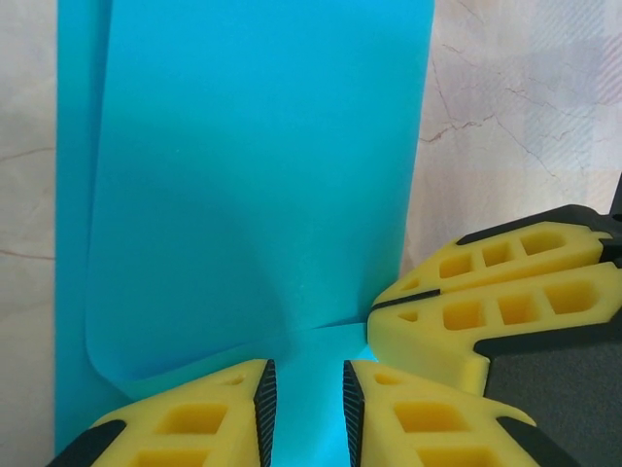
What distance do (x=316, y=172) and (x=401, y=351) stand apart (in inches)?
2.11

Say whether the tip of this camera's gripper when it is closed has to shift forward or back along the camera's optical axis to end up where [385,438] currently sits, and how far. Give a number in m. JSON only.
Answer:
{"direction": "back", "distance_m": 0.035}

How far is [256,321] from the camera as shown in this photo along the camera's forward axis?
0.092 metres

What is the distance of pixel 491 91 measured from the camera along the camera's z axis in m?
0.159

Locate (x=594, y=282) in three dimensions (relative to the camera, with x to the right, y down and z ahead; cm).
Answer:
(6.5, 1.1, 8.5)

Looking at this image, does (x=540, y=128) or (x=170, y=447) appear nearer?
(x=170, y=447)

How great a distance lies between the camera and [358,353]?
118 millimetres

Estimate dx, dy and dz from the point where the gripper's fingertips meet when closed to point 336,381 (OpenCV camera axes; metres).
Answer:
(0.009, 0.009, 0.021)

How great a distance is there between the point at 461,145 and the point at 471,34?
0.138ft

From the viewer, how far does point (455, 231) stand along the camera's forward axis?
0.151 m

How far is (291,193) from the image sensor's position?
95 millimetres

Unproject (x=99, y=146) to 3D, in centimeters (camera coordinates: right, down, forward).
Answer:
(-3.6, -1.5, 6.6)

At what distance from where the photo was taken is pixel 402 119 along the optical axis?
121mm

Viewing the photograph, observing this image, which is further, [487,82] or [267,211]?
[487,82]

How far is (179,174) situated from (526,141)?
0.593ft

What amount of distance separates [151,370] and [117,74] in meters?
0.056

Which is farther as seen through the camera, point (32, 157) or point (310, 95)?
point (310, 95)

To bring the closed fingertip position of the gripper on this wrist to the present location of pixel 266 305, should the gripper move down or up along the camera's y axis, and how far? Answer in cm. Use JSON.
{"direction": "up", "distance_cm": 1.8}

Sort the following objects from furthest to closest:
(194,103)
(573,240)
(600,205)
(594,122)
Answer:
1. (600,205)
2. (594,122)
3. (573,240)
4. (194,103)

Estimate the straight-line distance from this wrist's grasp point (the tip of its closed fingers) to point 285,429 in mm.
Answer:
20

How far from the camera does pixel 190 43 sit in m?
0.074

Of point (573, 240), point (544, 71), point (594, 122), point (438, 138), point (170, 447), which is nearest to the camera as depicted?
point (170, 447)

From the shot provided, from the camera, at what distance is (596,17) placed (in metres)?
0.242

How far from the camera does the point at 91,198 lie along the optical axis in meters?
0.066

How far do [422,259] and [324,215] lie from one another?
0.053 metres

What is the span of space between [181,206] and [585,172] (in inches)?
11.60

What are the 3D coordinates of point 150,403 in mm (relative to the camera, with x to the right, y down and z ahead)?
(-28, 30, 68)
